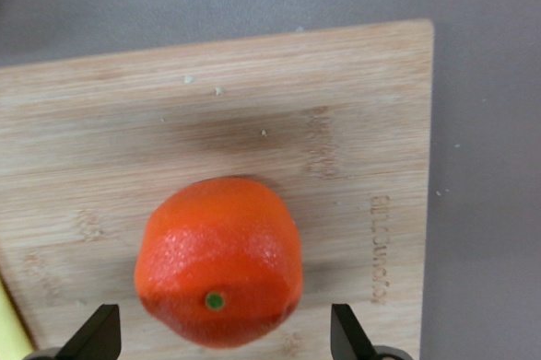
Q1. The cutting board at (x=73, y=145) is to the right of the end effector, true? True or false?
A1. false

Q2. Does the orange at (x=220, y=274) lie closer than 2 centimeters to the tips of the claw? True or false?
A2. false

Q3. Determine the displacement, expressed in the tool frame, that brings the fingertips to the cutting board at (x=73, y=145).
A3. 7.4 centimeters left, then 7.6 centimeters up, then 1.4 centimeters forward

